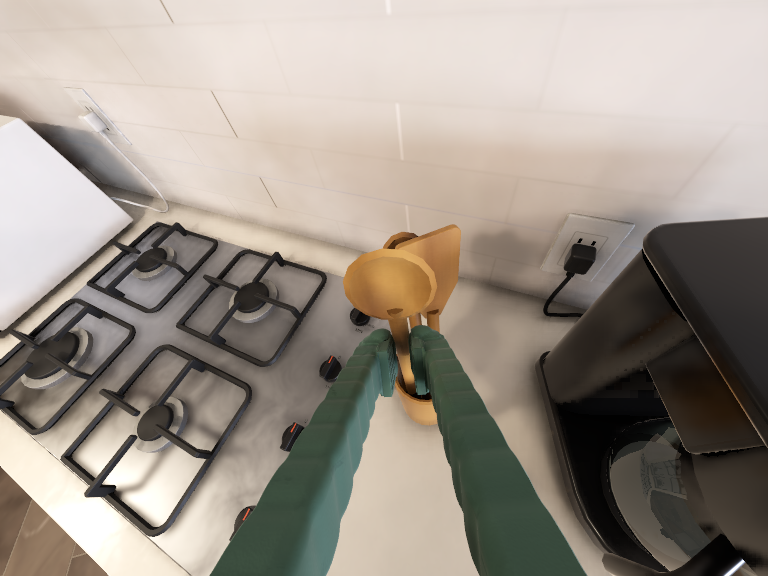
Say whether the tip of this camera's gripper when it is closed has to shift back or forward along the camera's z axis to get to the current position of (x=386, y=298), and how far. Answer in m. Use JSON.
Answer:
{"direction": "back", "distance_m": 0.050}

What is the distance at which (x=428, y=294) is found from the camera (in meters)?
0.162

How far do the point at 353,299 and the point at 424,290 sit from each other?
0.040 m

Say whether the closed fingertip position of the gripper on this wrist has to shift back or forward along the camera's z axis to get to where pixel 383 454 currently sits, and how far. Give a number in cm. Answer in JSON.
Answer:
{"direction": "forward", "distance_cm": 17.6}

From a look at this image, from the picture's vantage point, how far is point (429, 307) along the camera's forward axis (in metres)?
0.285

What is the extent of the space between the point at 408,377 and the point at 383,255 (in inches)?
7.94

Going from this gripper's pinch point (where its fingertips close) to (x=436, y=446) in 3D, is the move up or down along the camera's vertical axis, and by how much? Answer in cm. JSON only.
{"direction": "down", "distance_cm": 16.5}

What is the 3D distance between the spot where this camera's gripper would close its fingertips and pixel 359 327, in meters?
0.289

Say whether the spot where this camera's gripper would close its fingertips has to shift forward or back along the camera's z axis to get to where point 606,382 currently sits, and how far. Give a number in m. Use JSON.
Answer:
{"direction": "forward", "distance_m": 0.054}

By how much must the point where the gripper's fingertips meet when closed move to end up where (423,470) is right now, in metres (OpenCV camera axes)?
(0.038, 0.190, 0.160)

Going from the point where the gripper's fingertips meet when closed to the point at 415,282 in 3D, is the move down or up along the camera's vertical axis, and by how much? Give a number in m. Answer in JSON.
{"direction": "up", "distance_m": 0.055}

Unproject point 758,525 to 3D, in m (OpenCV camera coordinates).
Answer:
(0.201, 0.128, 0.157)

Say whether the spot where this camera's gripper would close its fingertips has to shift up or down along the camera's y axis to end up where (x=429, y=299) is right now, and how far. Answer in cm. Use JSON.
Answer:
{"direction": "up", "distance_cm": 4.5}

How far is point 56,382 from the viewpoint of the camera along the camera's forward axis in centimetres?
52.5

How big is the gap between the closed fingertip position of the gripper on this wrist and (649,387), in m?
0.234

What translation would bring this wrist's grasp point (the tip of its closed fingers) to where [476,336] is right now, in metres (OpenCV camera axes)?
(0.137, 0.028, 0.253)

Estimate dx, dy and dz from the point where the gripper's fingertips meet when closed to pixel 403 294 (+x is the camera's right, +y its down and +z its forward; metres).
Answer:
(-0.003, -0.048, -0.054)

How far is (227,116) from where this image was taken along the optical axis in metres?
0.464

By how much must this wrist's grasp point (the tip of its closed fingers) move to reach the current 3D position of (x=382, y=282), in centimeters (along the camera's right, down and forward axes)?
(-1.6, -5.5, -6.3)

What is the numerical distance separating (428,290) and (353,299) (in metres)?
0.042
